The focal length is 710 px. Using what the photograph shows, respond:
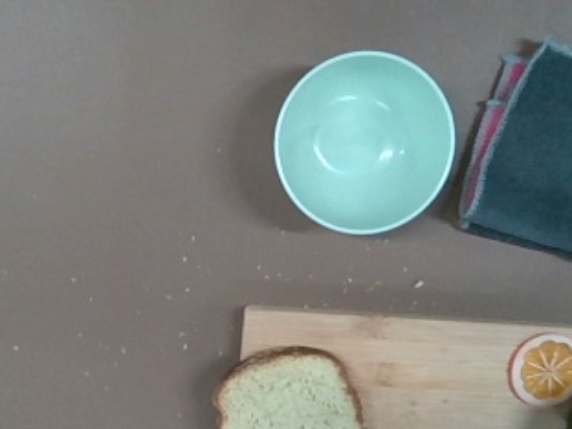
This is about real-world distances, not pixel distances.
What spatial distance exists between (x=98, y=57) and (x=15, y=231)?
0.467 feet

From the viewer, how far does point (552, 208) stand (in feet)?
1.757

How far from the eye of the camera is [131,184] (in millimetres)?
520

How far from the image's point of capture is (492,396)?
0.552 meters

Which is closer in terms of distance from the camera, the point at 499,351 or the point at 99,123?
the point at 99,123

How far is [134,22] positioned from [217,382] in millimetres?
275

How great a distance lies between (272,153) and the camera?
52.8cm

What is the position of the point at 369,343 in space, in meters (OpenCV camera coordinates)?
(0.062, 0.098, 0.538)

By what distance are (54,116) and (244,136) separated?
14.0 centimetres

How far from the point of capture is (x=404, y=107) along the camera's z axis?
0.504 meters

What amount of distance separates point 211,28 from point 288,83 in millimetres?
67

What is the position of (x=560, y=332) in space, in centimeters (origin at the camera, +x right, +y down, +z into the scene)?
(20.6, 9.0, 55.4)

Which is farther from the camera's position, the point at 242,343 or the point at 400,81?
the point at 242,343

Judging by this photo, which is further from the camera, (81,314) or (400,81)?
(81,314)

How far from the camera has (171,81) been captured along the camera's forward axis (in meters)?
0.515

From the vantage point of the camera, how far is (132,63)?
511mm

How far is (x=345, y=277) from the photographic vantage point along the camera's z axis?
0.545m

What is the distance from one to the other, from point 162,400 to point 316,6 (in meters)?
0.317

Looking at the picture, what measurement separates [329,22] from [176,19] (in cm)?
10.8

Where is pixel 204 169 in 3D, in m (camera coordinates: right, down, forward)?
(-0.061, -0.033, 0.525)

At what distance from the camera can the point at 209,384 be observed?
1.787 feet
